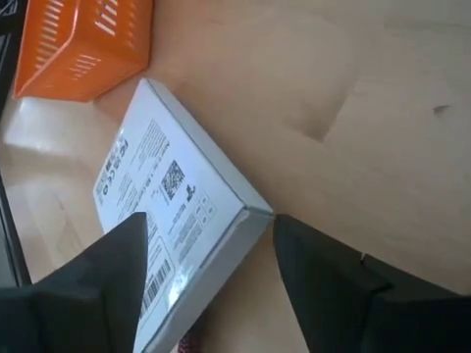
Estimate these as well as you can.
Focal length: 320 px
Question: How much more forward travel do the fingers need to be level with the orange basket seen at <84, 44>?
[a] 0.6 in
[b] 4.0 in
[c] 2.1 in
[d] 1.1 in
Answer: b

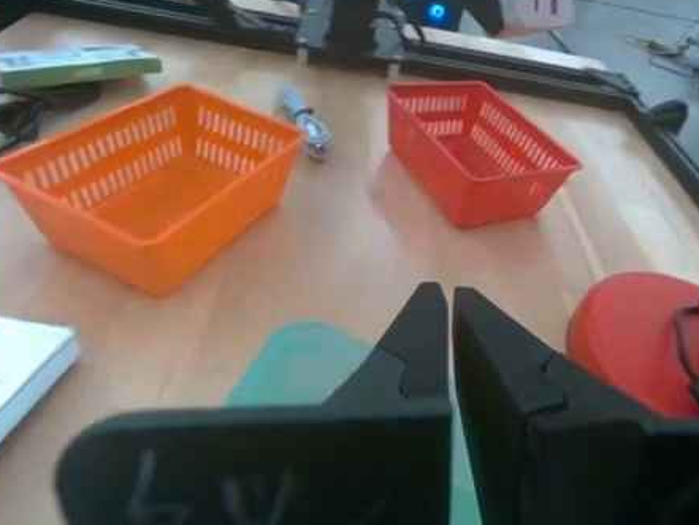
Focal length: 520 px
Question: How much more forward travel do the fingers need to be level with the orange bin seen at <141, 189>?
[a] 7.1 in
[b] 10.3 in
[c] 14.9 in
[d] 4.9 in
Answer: b

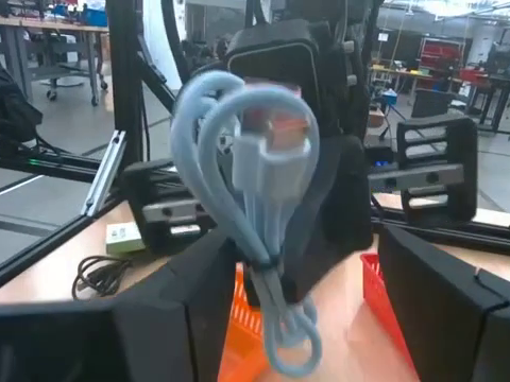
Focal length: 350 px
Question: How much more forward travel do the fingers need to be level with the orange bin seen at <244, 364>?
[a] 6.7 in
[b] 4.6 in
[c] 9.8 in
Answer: b

